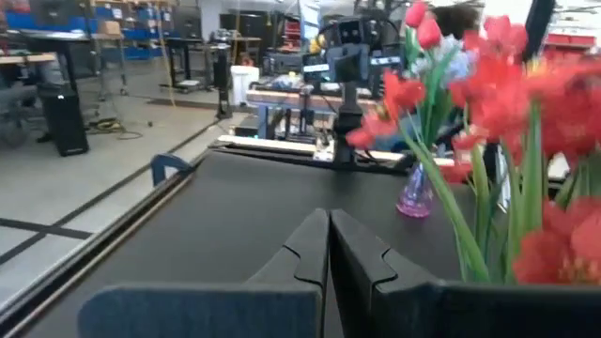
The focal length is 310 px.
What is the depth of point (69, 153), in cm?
296.4
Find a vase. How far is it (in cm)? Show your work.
Position in the image: (414, 206)
Edges: (405, 186), (432, 194)
Size in pixels = sqrt((432 - 405)^2 + (194 - 186)^2) = 28 px
Physical size ≈ 5.4 cm
Distance = focal length * physical size / size in pixels = 310 * 5.4 / 28 = 59.8 cm
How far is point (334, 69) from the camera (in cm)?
50.5
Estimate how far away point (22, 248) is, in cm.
171.2
